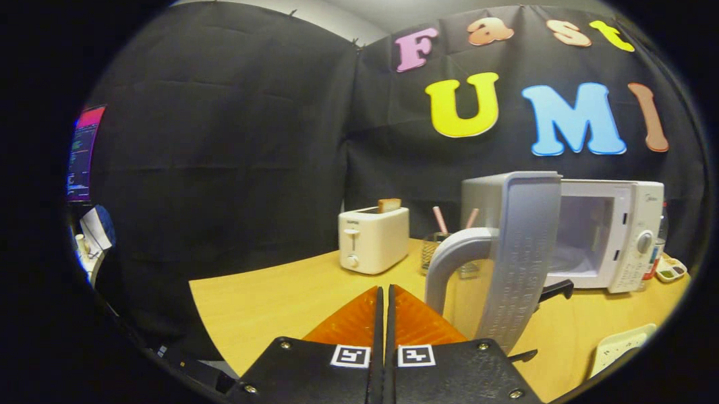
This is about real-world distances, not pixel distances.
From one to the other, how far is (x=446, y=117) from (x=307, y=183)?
26.11 inches

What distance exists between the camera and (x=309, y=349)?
0.068 meters

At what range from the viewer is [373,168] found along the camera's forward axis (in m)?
0.992

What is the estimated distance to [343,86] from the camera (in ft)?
3.412

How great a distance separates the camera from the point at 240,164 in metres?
0.779

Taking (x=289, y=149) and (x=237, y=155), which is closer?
(x=237, y=155)

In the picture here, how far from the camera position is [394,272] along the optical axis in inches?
20.29

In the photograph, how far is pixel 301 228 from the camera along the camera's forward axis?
3.165 ft

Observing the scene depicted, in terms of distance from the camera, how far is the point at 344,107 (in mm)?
1054

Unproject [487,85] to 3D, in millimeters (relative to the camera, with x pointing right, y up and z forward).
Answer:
(450, 496, 603)

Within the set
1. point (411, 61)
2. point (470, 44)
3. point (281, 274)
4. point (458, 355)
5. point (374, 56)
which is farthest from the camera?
point (374, 56)

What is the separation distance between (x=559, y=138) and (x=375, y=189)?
786 millimetres

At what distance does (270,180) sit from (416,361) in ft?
2.994

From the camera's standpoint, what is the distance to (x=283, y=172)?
90.0 cm

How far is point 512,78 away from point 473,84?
6.49 inches

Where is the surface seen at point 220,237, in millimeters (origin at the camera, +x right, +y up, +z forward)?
(-557, -159, 743)

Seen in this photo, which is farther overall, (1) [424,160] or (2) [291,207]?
(2) [291,207]

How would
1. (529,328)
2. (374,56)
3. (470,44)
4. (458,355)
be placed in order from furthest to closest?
(374,56)
(470,44)
(529,328)
(458,355)

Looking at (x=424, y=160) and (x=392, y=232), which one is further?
(x=424, y=160)

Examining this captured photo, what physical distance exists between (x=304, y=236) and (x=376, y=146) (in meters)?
0.571

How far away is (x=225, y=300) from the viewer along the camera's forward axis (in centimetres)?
34.9

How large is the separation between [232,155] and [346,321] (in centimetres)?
86.6

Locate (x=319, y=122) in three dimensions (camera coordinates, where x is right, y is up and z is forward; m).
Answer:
(-0.202, 0.430, 0.982)
